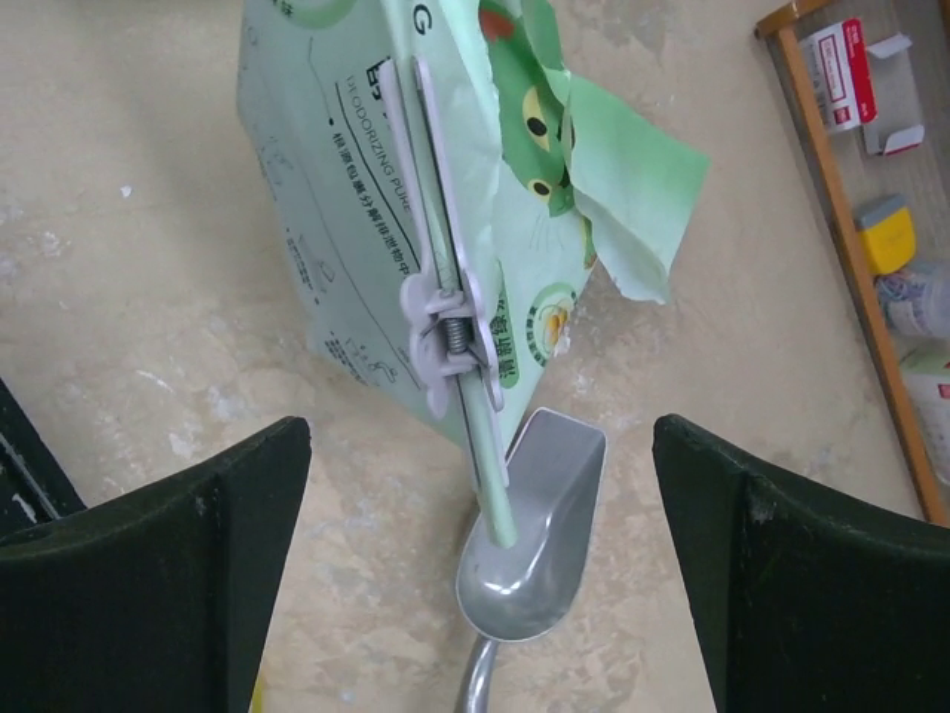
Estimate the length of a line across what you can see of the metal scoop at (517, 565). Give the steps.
Real size ≈ 7.4 cm
Opposite edges: (467, 545), (576, 590)
Size in pixels = √((576 − 467)² + (590 − 545)²) = 118 px
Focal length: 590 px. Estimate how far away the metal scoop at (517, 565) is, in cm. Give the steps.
Distance = focal length × real size / size in pixels = 590 × 7.4 / 118 = 37.0 cm
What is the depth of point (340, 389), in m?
0.345
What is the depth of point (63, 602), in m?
0.064
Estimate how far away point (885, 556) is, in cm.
6.4
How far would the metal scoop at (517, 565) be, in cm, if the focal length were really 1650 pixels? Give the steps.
Distance = focal length × real size / size in pixels = 1650 × 7.4 / 118 = 103.5 cm
